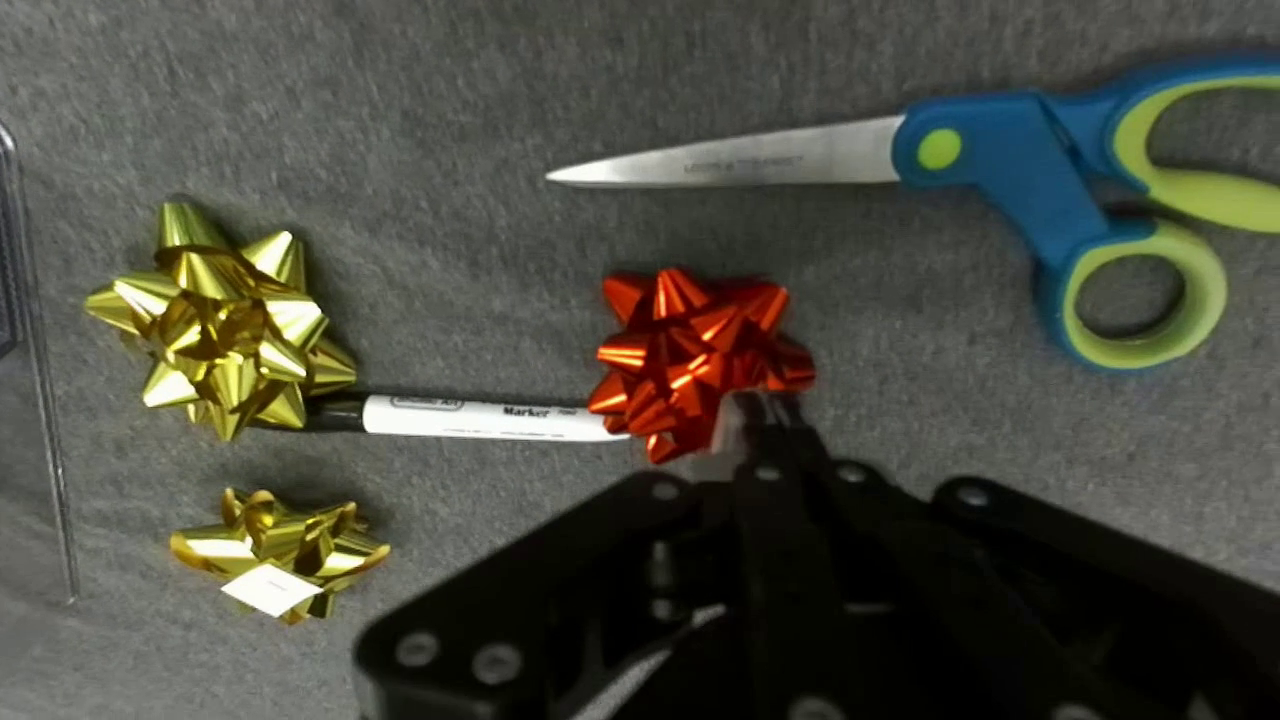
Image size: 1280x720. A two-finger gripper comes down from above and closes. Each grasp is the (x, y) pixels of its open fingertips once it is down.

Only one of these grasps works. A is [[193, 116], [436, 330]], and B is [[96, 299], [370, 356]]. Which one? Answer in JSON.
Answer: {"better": "B", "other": "misses"}

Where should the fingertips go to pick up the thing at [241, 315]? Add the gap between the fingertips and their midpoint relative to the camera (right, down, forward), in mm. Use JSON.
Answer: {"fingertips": [[83, 291], [379, 345]], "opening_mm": 88, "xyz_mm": [-122, -14, 219]}

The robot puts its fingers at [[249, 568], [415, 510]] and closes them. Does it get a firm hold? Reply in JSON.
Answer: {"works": true}

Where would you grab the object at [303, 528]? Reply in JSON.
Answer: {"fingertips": [[233, 452], [352, 605]]}

